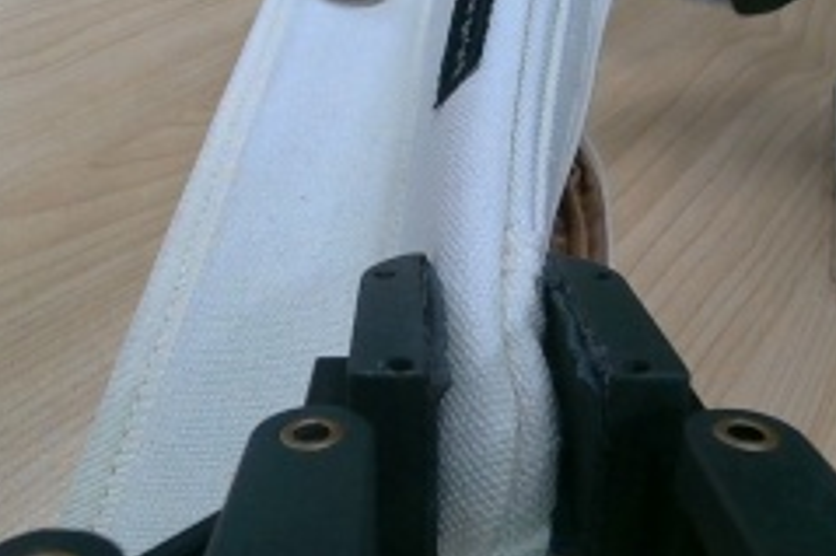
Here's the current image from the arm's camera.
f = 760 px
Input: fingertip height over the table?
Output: 3.2 inches
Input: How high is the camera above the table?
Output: 6.7 inches
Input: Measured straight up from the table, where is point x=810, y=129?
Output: 0.0 inches
